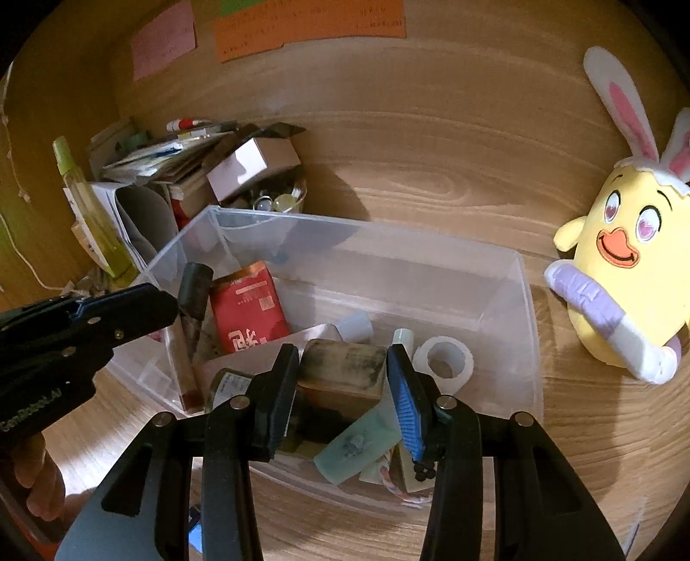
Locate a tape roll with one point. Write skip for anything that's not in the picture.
(444, 360)

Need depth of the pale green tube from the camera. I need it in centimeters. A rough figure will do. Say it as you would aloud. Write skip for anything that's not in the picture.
Twelve centimetres.

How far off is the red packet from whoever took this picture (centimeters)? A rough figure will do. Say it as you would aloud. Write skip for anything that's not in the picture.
Twenty centimetres.

